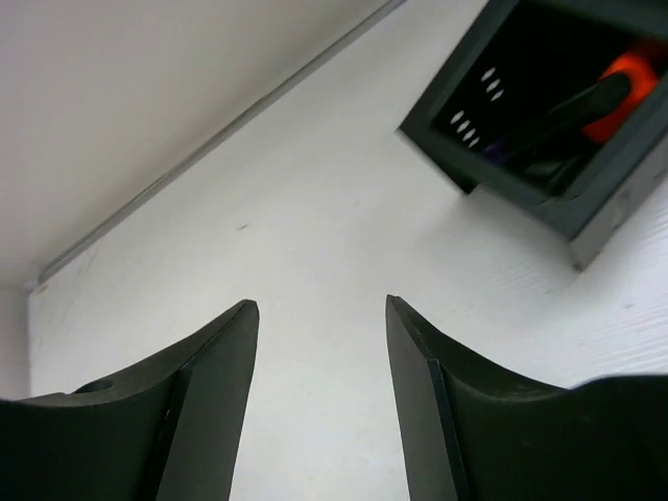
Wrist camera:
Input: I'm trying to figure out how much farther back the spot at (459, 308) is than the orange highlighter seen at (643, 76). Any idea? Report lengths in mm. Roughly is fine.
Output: With the orange highlighter seen at (643, 76) set to zero depth, the spot at (459, 308) sits at 143 mm.
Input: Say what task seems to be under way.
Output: The gripper seems to be picking something from the dark container or placing something in it.
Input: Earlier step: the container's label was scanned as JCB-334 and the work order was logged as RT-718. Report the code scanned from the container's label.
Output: JCB-334
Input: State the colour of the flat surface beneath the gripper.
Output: The surface is white.
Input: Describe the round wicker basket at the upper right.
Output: It's a dark, straight-edged container, not round wicker.
